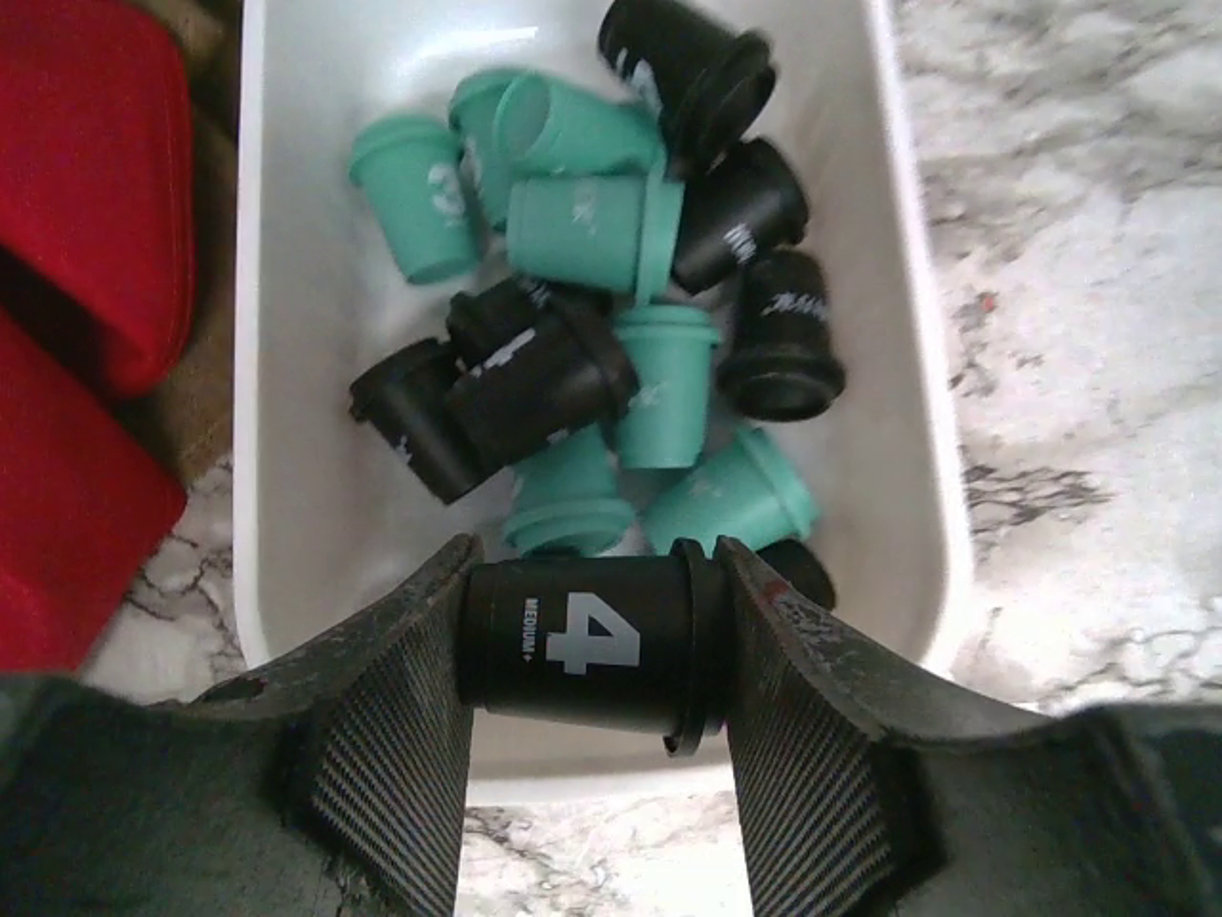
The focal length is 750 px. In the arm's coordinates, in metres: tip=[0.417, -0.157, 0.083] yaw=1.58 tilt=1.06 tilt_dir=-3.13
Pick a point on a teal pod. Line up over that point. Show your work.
Teal pod: at (745, 495)
Going straight down, the gripper lands at: (579, 551)
Error right in the image ~ 0.041 m
Error up in the image ~ 0.018 m
Image right, in the arm's axes = (cos(yaw), sin(yaw)) = (cos(1.58), sin(1.58)) = (-0.009, 1.000)
Image up, in the arm's axes = (-sin(yaw), cos(yaw)) = (-1.000, -0.009)
Move = error right * image right + error up * image up = 0.041 * (-0.009, 1.000) + 0.018 * (-1.000, -0.009) = (-0.018, 0.041) m
New position = tip + move = (0.417, -0.157) + (-0.018, 0.041) = (0.399, -0.116) m
Distance to move = sqrt((-0.018)**2 + 0.041**2) = 0.045 m
Lined up to begin with (within 0.02 m)? 0.045 >= 0.02, so no
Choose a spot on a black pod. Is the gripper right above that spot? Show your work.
Black pod: at (613, 640)
Going straight down, the gripper lands at: (579, 551)
Error right in the image ~ 0.007 m
Error up in the image ~ -0.016 m
Image right, in the arm's axes = (cos(yaw), sin(yaw)) = (cos(1.58), sin(1.58)) = (-0.009, 1.000)
Image up, in the arm's axes = (-sin(yaw), cos(yaw)) = (-1.000, -0.009)
Move = error right * image right + error up * image up = 0.007 * (-0.009, 1.000) + (-0.016) * (-1.000, -0.009) = (0.016, 0.007) m
New position = tip + move = (0.417, -0.157) + (0.016, 0.007) = (0.433, -0.150) m
Distance to move = sqrt(0.016**2 + 0.007**2) = 0.017 m
Lined up (within 0.02 m)? 0.017 < 0.02, so yes
